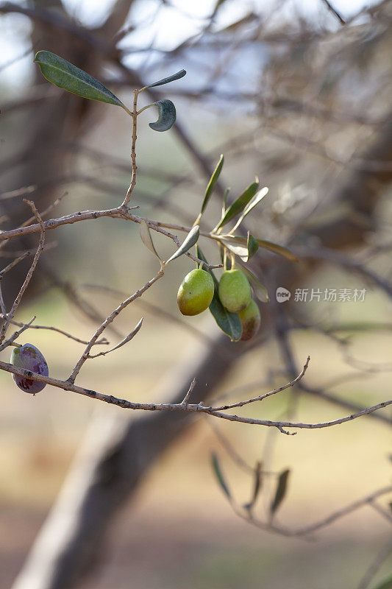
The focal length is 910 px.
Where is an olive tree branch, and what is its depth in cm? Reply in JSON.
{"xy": [133, 150], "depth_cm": 36.5}
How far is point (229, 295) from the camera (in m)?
0.39
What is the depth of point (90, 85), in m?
0.36
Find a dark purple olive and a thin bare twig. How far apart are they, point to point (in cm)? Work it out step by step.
Dark purple olive: pixel (31, 364), depth ~ 38.8 cm
Thin bare twig: pixel (109, 321), depth ~ 35.6 cm
Difference in the image plane ~ 4.1 cm
Depth difference = 38.8 - 35.6 = 3.2 cm
Distance = sqrt(difference in the image plane**2 + depth difference**2) = sqrt(4.1**2 + 3.2**2) = 5.2 cm
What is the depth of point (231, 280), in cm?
38.7
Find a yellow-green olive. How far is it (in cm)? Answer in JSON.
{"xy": [196, 292], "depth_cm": 36.3}
